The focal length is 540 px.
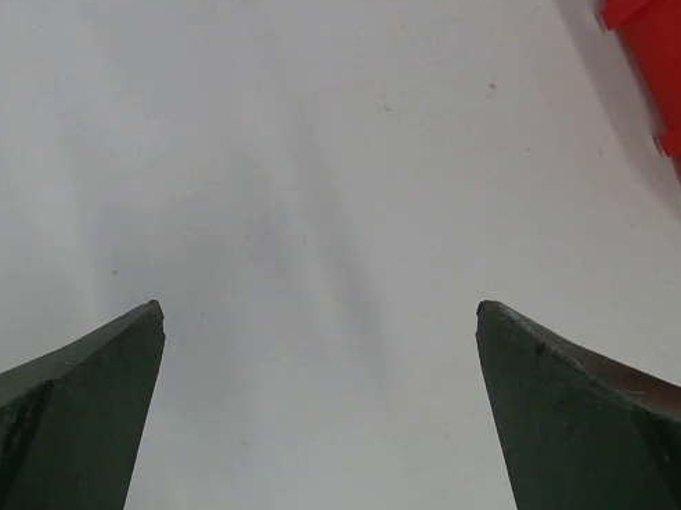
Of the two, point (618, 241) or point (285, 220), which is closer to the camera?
point (285, 220)

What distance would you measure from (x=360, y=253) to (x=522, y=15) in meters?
0.189

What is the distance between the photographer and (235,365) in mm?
313

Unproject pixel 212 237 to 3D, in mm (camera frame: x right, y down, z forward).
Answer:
(-76, -11, 317)

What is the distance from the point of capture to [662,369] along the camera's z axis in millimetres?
342

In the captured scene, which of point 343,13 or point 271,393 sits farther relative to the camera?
point 343,13

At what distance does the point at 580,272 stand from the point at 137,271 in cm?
26.9

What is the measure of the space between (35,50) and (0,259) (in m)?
0.126

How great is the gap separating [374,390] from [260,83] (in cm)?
19.7

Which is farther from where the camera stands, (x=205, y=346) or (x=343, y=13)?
(x=343, y=13)

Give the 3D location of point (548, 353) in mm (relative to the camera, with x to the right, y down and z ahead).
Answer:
(40, 19, 105)

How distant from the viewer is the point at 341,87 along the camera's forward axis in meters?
0.333

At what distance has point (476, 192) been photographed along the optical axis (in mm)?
338

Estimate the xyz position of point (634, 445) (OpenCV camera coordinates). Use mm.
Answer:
(41, 27, 76)

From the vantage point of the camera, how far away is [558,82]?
35.0cm

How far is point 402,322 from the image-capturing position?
32.6 cm

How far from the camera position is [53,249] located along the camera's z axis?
1.003ft

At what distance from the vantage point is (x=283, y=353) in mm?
316

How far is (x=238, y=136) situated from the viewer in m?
0.323

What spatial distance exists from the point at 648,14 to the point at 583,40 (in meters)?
0.039

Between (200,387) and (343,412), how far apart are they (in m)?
0.085
